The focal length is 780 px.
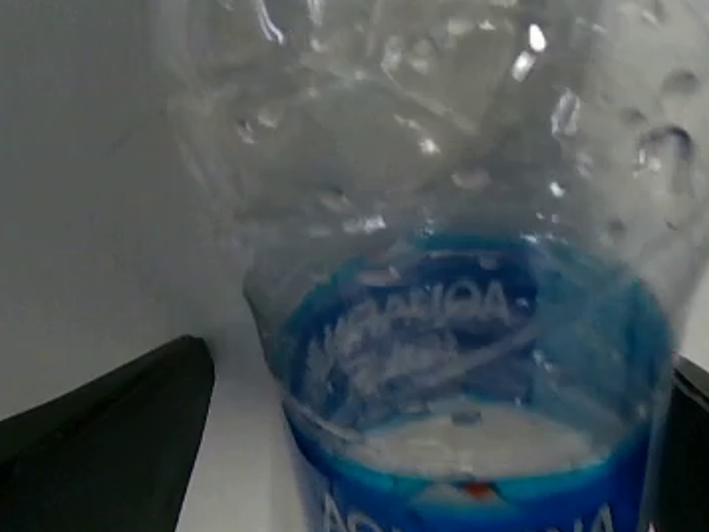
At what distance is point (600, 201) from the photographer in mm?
135

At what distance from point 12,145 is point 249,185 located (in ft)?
0.124

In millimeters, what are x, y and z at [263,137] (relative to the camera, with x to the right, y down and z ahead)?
(-15, -21, 130)

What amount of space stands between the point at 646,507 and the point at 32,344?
114 mm

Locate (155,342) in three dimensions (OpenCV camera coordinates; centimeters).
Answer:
(-3.7, 1.5, 15.4)

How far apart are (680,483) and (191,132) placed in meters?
0.095

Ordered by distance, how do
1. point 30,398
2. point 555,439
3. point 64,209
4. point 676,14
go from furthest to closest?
1. point 30,398
2. point 64,209
3. point 676,14
4. point 555,439

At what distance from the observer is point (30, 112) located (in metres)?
0.129

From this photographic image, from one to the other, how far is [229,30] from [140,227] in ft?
0.128

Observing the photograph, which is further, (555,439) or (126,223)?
(126,223)

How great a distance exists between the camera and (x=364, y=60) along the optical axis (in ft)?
0.402

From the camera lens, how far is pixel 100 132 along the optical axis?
0.131m

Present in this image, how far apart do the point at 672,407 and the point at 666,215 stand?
0.039 m

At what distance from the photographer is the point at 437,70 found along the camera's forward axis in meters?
0.123

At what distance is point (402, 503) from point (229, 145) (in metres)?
0.066

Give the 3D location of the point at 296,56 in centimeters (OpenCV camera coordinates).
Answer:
(-0.9, -3.3, 12.3)

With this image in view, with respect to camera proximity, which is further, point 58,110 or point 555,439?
point 58,110

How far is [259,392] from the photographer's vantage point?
16.1cm

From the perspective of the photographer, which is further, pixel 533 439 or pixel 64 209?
pixel 64 209

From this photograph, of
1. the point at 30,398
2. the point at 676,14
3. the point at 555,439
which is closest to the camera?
the point at 555,439

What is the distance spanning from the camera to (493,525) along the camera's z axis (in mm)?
92

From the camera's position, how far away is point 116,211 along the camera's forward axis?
0.139 m

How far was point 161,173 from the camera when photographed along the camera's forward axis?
0.441ft
